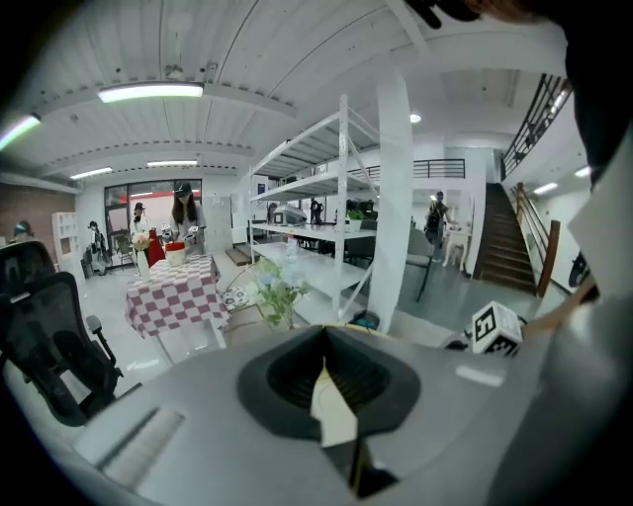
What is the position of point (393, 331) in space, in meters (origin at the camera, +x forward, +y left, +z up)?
(1.362, -0.766, -0.838)

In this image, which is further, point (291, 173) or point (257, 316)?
point (291, 173)

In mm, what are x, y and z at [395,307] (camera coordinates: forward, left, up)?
(1344, -749, -560)

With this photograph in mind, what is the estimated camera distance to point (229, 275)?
109.34 inches

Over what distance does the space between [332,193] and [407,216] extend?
913 millimetres

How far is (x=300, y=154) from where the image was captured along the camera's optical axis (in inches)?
58.68

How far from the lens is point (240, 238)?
15.522 feet

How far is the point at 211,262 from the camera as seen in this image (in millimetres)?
1172

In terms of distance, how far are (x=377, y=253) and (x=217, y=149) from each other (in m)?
3.935

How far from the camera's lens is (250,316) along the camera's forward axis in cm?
160.1

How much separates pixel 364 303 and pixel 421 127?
702.7cm

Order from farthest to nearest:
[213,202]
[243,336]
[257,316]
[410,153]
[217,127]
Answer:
[213,202] > [217,127] > [257,316] > [243,336] > [410,153]

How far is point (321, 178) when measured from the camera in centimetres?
98.8

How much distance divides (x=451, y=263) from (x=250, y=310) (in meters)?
3.911

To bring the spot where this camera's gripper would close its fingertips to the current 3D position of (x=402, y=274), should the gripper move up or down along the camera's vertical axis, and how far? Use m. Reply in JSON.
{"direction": "down", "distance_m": 0.153}

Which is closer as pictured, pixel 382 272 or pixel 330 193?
pixel 382 272

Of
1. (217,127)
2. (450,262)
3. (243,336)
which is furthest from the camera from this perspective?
(450,262)

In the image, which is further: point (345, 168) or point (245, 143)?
point (245, 143)

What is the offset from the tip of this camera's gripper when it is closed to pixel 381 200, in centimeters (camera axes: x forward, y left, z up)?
(102.5, -49.4, 47.9)

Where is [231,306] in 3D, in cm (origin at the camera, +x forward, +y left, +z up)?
(97.5, 65.3, -40.9)

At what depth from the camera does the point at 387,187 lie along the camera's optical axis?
108.2 cm

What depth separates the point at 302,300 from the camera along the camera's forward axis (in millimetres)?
1734

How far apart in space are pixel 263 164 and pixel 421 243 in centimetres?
209.5

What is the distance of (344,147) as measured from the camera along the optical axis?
0.818 meters

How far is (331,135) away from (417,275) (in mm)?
2293

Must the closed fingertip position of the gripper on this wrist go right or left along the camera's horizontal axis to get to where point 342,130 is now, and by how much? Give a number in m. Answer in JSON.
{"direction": "right", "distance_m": 0.137}

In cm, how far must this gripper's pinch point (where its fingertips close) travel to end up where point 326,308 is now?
158.5
